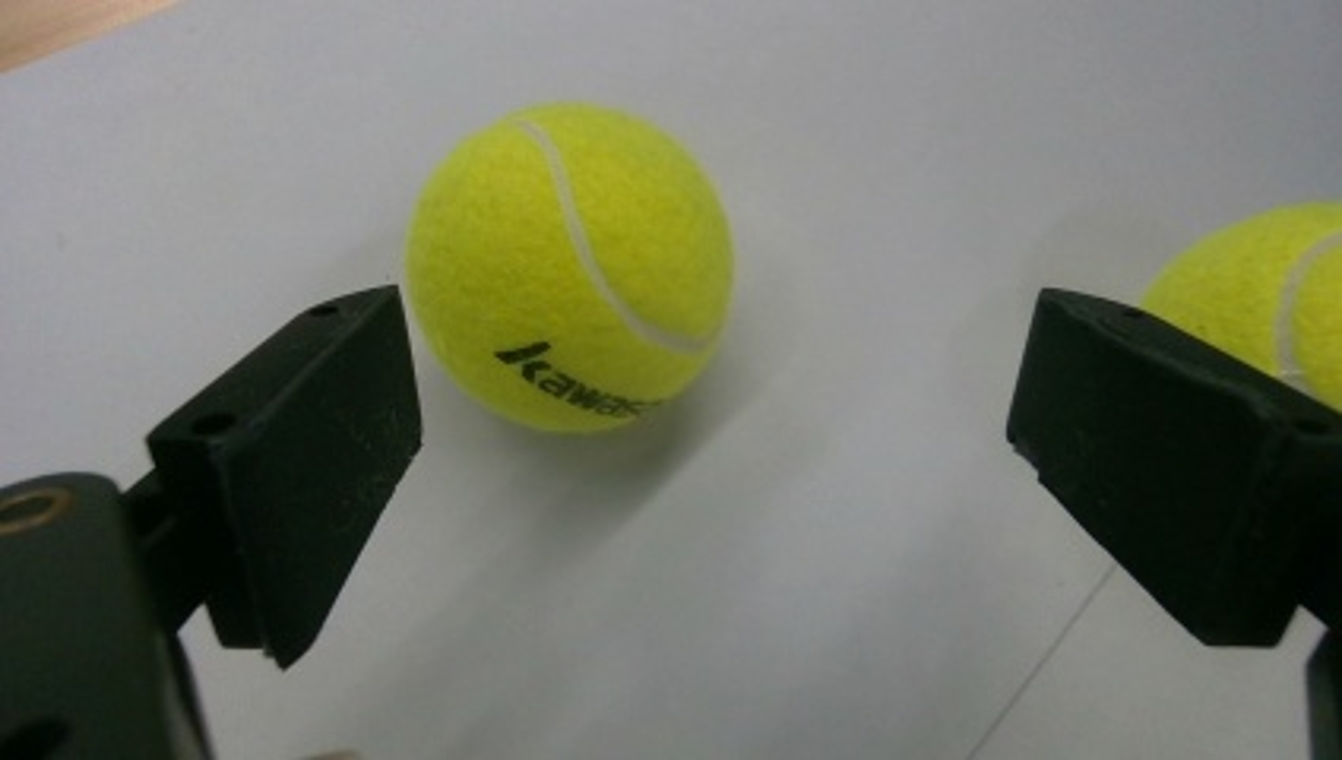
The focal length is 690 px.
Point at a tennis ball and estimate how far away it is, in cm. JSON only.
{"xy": [571, 245], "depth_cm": 11.4}
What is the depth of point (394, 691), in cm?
13.7
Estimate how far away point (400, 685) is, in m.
0.138
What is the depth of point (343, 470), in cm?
7.8
